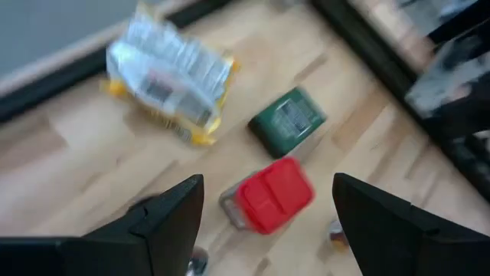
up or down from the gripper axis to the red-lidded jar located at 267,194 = down
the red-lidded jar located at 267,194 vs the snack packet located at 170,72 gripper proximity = red-lidded jar
